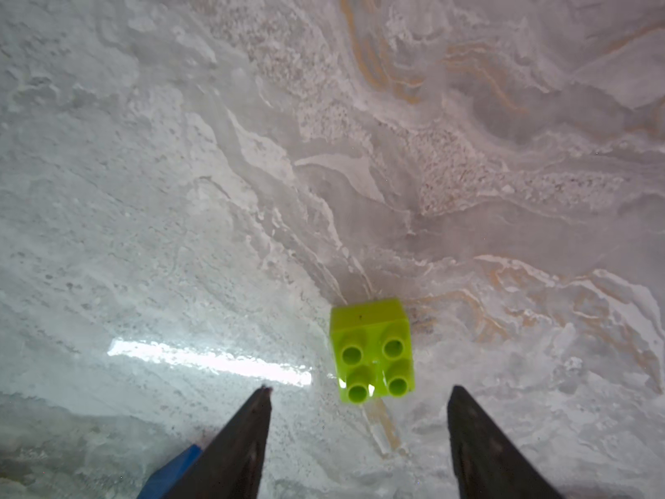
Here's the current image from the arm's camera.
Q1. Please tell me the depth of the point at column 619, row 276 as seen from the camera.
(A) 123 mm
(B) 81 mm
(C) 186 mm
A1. A

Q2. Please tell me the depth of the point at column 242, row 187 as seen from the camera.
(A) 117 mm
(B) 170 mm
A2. A

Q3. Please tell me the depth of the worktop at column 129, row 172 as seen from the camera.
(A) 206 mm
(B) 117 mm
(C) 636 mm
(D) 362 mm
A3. B

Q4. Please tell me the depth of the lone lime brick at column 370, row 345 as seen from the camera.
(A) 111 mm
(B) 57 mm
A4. A

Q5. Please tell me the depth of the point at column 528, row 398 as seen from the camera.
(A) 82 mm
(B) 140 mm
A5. B

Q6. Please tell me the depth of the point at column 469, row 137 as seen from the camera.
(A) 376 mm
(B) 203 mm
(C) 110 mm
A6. C

